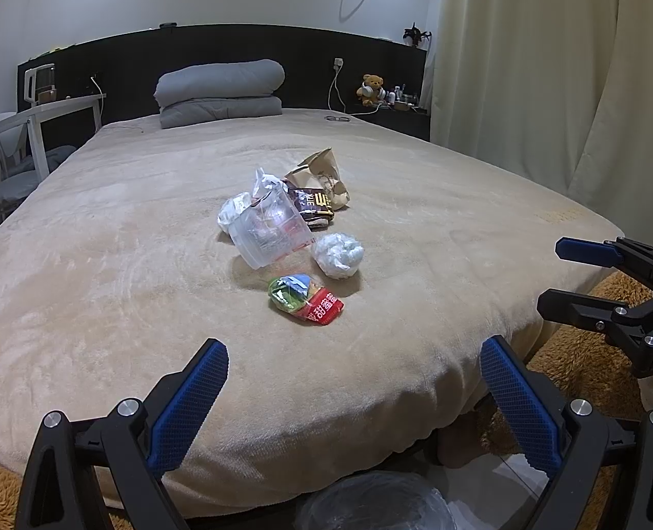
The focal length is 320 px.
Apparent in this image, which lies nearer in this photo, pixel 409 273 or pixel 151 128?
pixel 409 273

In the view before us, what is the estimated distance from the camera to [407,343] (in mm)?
283

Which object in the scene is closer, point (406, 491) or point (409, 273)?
point (409, 273)

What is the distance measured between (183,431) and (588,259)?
28.3 centimetres

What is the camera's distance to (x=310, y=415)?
0.746ft

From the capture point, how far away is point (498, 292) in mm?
345

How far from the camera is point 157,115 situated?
1562mm

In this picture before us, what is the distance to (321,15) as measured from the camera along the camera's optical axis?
1.69 metres

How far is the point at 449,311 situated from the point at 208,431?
257mm

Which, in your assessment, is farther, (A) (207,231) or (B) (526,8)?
(B) (526,8)

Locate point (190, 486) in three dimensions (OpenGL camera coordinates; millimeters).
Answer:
(-112, -174, -188)

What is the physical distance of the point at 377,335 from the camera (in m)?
0.29

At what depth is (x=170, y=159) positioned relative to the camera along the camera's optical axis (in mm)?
689

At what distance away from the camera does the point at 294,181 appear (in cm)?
44.0

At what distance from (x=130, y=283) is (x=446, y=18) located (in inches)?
94.30

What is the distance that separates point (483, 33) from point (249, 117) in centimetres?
151.9

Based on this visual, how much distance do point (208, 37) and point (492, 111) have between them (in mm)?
1776

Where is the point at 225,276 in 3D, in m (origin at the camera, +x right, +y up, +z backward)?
(-0.111, -0.012, -0.336)

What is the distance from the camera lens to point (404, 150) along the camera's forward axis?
1.00 meters

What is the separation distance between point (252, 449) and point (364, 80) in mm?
2341

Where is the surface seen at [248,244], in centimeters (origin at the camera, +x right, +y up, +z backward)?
(-8.3, 2.1, -32.7)

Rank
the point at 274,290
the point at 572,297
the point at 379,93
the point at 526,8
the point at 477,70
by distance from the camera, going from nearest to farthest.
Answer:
the point at 572,297
the point at 274,290
the point at 526,8
the point at 477,70
the point at 379,93

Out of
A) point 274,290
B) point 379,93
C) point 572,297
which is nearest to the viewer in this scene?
point 572,297
